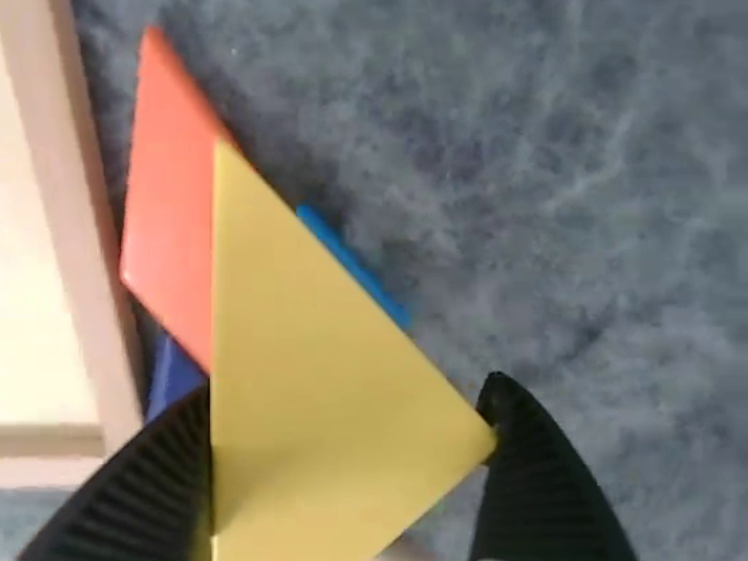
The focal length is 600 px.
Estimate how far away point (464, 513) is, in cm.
16.3
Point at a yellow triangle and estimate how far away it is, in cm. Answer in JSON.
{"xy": [306, 373], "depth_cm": 10.6}
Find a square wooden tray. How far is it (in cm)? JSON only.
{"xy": [88, 238], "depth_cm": 12.0}
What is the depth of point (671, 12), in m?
0.11
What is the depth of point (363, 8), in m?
0.11
